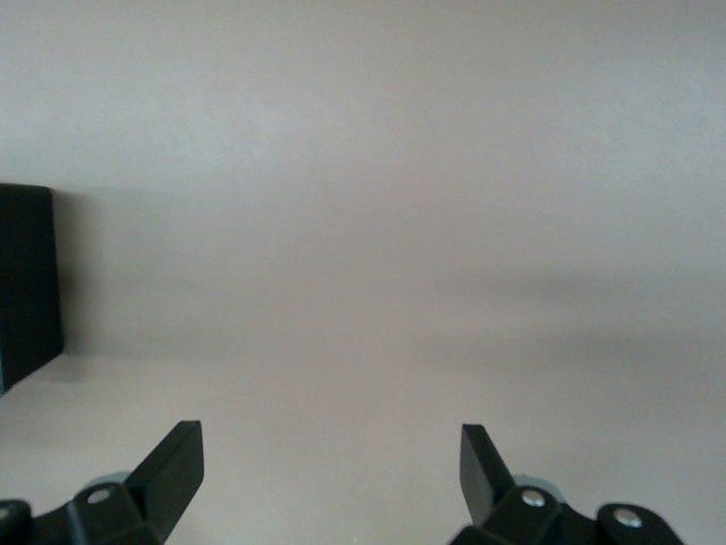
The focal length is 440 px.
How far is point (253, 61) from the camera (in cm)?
49.1
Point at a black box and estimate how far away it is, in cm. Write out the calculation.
Location: (31, 335)
Opposite edges: (31, 186), (31, 372)
Span in the image = 372 - 186 = 186 px
True span: about 22.0 cm
Depth = focal length * true span / span in the image = 440 * 22.0 / 186 = 52.0 cm
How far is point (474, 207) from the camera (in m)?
0.503
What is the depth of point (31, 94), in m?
0.518
